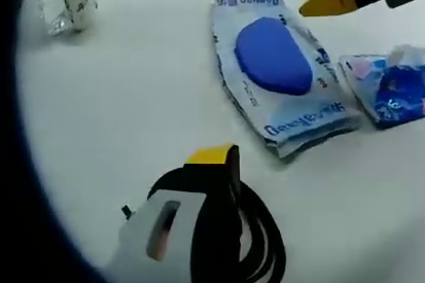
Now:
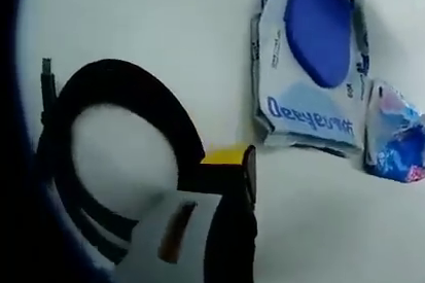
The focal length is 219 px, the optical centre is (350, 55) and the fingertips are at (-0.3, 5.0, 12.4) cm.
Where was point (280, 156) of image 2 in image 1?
[302, 160]
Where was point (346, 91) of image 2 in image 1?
[319, 84]
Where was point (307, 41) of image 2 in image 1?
[269, 73]
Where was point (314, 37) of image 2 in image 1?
[272, 66]
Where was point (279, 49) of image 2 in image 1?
[252, 92]
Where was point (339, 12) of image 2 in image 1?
[279, 35]
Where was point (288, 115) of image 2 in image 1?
[283, 128]
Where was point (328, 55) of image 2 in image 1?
[291, 70]
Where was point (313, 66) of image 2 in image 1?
[284, 85]
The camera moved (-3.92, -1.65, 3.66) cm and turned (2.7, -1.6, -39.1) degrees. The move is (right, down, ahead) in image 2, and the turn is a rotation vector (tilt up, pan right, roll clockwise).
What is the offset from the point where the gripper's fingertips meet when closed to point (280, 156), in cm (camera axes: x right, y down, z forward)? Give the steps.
Same point in image 1: (302, 160)
Lens distortion: too large to triangulate
Depth ≈ 13.3 cm
Right of the camera ≈ -4.8 cm
Down from the camera ≈ 7.0 cm
From the fingertips = (right, down, depth) - fingertips = (-4.8, 7.0, 13.3) - (-0.3, 5.0, 12.4) = (-4.5, 2.0, 0.9) cm
Between the fingers? no
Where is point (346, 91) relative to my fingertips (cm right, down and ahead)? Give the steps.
Same point in image 1: (319, 84)
Lens distortion: small
Corrected for the turn = (319, 84) rotated by (-2.7, 1.6, 39.1) degrees = (310, 69)
Disparity in x = 310 - 346 = -36 px
Pixels from centre = 310 - 350 = -40 px
Depth = (focal length * move right - pixels from centre * move ahead) / disparity = (219 * (-3.92) - (-40) * 3.66) / (-36) = (-858.48 - (-146.4)) / (-36) = -712.08 / (-36) = 19.8 cm
Right of the camera = (x - centre x) * depth / focal length = (346 - 350) * 19.8 / 219 = -0.4 cm
Down from the camera = (y - centre y) * depth / focal length = (91 - 55) * 19.8 / 219 = 3.3 cm
From the fingertips = (right, down, depth) - fingertips = (-0.4, 3.3, 19.8) - (-0.3, 5.0, 12.4) = (-0.1, -1.7, 7.4) cm
Between the fingers? no
